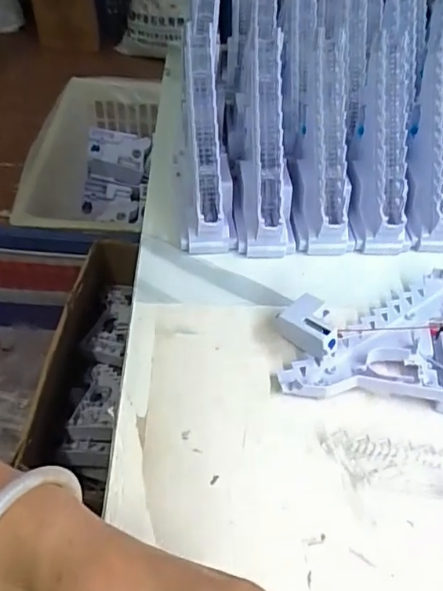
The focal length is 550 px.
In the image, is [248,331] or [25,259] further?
[25,259]

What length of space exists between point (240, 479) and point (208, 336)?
119mm

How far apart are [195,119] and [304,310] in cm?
20.0

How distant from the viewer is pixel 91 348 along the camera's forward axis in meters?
0.918

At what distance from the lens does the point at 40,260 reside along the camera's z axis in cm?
101.9

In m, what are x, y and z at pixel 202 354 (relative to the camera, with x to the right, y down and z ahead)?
(-0.015, 0.046, 0.427)

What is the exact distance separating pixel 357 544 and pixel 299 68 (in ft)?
1.516

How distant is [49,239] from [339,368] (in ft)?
2.310

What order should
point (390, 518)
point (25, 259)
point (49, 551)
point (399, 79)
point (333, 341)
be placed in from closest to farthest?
point (49, 551) < point (390, 518) < point (333, 341) < point (399, 79) < point (25, 259)

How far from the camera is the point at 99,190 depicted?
136.6cm

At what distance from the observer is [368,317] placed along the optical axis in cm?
44.9

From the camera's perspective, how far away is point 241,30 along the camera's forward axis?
2.195 ft

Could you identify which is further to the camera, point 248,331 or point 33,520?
point 248,331

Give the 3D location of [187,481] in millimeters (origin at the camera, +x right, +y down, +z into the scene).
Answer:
(-22, 121, 357)

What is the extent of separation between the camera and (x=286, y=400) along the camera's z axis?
402mm

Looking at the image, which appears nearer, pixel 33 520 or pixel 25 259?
pixel 33 520

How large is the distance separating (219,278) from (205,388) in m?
0.115

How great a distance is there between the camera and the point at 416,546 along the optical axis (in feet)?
1.104

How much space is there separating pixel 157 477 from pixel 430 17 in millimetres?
548

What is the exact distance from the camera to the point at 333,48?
48.1 cm

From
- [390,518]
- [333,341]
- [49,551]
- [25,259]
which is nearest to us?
[49,551]

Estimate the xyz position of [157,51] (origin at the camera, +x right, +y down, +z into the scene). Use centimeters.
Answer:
(-25.0, -94.8, 211.2)

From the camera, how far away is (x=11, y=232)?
0.977m
